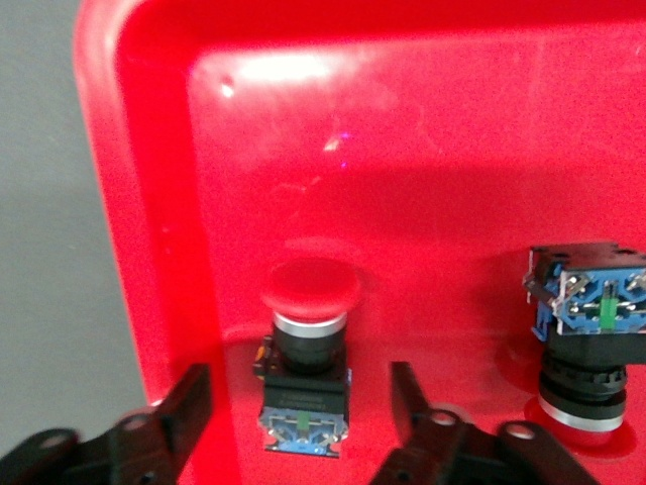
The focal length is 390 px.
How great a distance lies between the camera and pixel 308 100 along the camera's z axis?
0.479 ft

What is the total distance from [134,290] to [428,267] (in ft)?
0.38

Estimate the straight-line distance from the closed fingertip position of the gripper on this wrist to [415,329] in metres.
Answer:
0.06

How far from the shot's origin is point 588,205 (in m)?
0.15

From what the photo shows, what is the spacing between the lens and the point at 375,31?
135 mm

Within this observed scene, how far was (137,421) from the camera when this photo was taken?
111mm

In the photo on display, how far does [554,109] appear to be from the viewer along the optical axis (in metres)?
0.14

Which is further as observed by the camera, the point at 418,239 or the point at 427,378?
the point at 427,378

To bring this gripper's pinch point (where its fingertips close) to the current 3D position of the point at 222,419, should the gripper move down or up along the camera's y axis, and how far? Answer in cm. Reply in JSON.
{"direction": "down", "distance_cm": 2.3}

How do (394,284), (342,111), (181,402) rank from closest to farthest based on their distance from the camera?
(181,402), (342,111), (394,284)

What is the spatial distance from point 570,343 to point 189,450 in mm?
140

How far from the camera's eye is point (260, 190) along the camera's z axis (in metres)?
0.16

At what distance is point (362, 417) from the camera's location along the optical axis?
7.52 inches

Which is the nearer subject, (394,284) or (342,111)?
(342,111)

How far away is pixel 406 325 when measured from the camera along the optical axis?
0.17m

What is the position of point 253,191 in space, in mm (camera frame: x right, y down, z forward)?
(-29, -22, 159)

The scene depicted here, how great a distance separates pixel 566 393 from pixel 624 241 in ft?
0.21

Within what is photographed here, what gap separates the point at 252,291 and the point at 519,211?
0.379 feet

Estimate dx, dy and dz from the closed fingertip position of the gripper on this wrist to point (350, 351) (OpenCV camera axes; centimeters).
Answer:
(2.2, -1.4, 1.6)

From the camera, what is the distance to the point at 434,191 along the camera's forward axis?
153mm

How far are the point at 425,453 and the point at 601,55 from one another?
141 mm

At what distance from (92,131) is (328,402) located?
0.424 ft

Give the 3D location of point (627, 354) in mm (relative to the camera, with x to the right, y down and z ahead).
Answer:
(108, 38, 139)

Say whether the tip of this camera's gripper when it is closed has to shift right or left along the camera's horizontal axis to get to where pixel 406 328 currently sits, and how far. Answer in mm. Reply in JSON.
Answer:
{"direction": "right", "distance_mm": 46}

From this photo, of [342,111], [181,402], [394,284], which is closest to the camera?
[181,402]

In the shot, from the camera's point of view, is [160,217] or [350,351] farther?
[350,351]

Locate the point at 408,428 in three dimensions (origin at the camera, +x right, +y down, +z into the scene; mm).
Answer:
(25, 56, 120)
